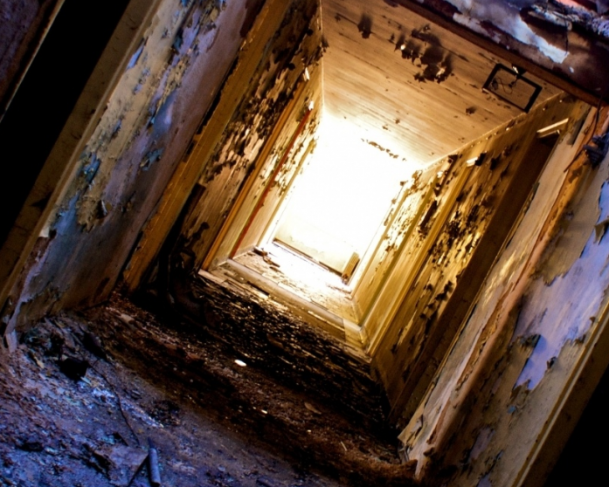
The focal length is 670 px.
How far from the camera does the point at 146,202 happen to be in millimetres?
4660

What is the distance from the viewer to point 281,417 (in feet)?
14.2

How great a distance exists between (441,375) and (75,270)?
2801 mm

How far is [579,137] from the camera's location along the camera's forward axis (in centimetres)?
425

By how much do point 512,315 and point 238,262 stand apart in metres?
7.59

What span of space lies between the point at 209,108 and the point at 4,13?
10.0 ft

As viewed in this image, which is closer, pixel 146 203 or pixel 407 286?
pixel 146 203

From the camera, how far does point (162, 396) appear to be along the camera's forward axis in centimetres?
360

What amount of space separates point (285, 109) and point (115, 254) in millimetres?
3960

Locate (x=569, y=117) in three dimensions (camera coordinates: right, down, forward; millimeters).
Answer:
(1919, -914, 4688)

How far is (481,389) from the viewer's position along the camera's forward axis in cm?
381

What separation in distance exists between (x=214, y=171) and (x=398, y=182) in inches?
413

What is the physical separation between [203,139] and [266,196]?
626 cm

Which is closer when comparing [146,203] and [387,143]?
[146,203]

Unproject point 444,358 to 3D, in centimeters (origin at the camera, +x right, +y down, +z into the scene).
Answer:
(112, 90, 544)

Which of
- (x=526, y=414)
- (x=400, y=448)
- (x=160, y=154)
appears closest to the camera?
(x=526, y=414)

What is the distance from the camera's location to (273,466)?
346cm

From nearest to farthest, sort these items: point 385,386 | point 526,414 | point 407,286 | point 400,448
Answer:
point 526,414 < point 400,448 < point 385,386 < point 407,286

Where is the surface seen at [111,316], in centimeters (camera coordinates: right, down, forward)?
(-126, 46, 452)

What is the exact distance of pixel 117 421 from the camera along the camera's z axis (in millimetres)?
2984

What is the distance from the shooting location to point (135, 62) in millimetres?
2747

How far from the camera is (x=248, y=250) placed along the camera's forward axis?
13.3 m

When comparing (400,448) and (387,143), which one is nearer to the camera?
(400,448)
